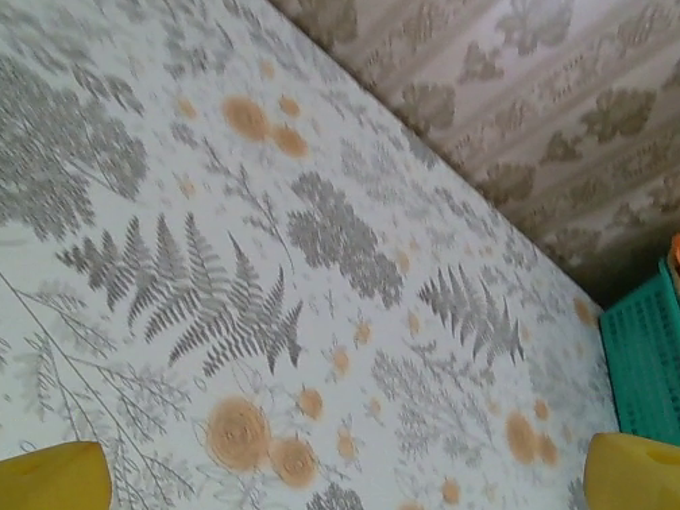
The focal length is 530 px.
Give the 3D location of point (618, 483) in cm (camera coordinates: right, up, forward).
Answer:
(4.5, -3.7, 8.3)

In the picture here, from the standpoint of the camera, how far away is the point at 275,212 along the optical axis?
1.279ft

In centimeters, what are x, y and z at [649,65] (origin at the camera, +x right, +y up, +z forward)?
(29.3, 17.9, 50.1)

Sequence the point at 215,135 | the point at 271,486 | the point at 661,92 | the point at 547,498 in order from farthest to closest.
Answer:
the point at 661,92
the point at 547,498
the point at 215,135
the point at 271,486

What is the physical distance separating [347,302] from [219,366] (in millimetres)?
124

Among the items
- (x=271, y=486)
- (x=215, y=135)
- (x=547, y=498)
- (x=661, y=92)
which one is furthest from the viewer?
(x=661, y=92)

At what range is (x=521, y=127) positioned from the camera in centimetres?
57.2

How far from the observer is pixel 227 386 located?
304 mm

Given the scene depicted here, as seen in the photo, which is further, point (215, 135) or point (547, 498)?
point (547, 498)

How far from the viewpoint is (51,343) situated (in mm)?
252

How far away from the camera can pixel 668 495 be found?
70 millimetres

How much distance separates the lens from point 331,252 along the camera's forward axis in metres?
0.411

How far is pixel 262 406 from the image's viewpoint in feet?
1.028

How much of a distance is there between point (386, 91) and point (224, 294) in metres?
0.329

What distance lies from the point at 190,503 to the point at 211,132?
24.6 centimetres

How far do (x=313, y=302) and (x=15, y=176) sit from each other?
0.199 metres

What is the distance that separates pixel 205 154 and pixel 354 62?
0.242 meters

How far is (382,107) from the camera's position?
55.6cm

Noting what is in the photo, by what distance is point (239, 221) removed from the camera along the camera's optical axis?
363 millimetres

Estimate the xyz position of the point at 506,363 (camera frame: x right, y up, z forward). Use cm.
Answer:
(16.1, -10.5, 50.7)

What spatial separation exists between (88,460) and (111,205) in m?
0.244

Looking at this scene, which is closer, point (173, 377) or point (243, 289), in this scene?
point (173, 377)

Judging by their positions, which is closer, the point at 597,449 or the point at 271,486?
the point at 597,449
